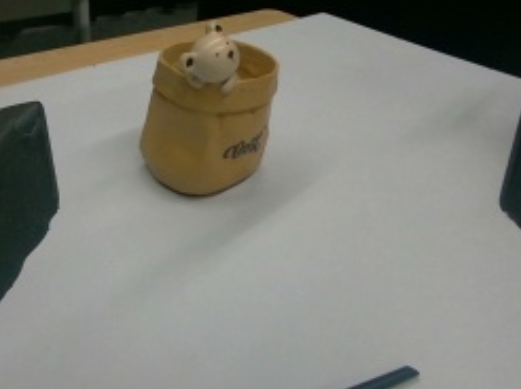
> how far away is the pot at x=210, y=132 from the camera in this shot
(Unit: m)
Roughly 0.265 m from the viewpoint.
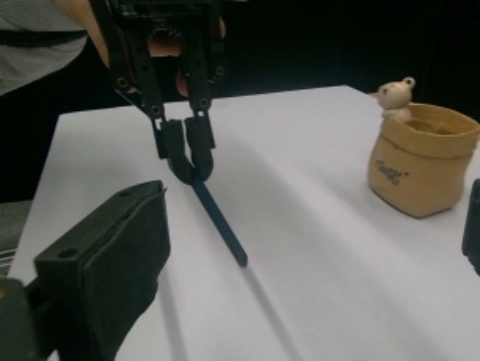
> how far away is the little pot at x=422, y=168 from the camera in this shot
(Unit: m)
Roughly 0.270 m from the viewpoint.
